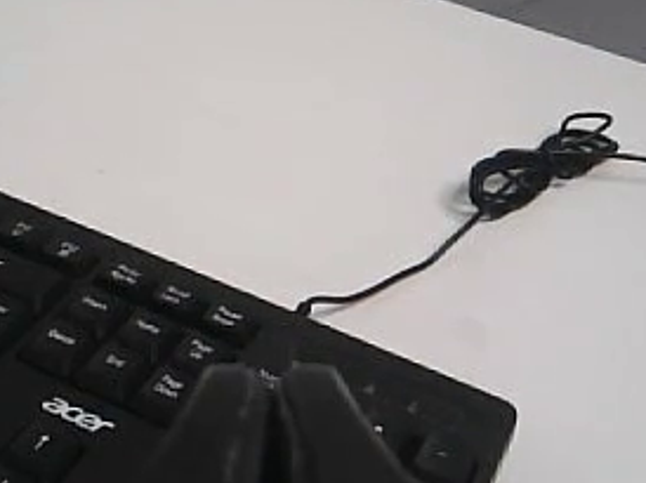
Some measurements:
If you measured from the camera, would the point at <555, 10> or the point at <107, 364> be closer?
[1] the point at <555, 10>
[2] the point at <107, 364>
2
If you measured from the camera, would the point at <340, 154> or the point at <218, 288> be closer?
[1] the point at <340, 154>
[2] the point at <218, 288>
2
If you measured from the camera, would the point at <505, 62> or the point at <175, 453> be closer?
[1] the point at <505, 62>
[2] the point at <175, 453>
2
Quick one: depth of the point at <187, 293>?
[1] 38.8cm
[2] 27.5cm
1
Length of the straight line joining the point at <555, 10> and the point at <340, 154>?
[1] 72.1cm
[2] 157.1cm
1
How far are the point at <505, 62> and the point at <218, 288> from each other?
[1] 32.4cm
[2] 58.1cm
1
Checking: how far is the point at <175, 453> from the point at <187, 293>?
[1] 62.3cm
[2] 29.5cm
2
